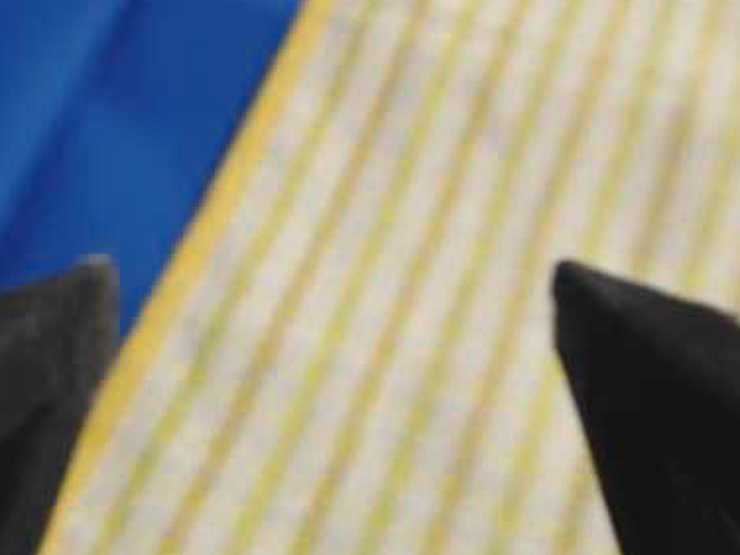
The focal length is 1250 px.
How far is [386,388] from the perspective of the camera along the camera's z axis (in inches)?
11.67

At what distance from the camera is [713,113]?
34.1 centimetres

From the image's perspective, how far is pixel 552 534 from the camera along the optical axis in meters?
0.281

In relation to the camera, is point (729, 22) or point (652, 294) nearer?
point (652, 294)

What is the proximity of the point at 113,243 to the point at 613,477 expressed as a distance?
196 mm

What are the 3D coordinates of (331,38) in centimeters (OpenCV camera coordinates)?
(-1.1, -6.7, 34.8)

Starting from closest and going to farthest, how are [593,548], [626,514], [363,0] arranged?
[626,514] → [593,548] → [363,0]

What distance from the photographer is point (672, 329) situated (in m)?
0.130

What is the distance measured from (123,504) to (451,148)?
0.414ft

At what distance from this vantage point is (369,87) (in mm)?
340

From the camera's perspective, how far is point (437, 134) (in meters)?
0.334

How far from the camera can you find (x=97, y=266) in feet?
0.506

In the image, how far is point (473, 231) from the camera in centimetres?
31.9

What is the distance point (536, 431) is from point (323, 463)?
0.163 ft

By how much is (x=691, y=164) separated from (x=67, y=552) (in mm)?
185

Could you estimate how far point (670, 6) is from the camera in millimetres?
361

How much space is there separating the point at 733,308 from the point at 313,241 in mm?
104

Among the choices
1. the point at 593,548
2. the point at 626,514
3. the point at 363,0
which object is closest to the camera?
the point at 626,514

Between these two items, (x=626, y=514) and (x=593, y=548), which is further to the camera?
(x=593, y=548)

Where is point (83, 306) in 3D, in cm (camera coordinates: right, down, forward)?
(-3.4, 0.3, 14.7)

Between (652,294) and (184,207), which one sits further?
(184,207)

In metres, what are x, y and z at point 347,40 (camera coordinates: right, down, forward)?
(-0.006, -0.066, 0.349)

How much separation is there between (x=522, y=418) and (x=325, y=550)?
0.056 meters
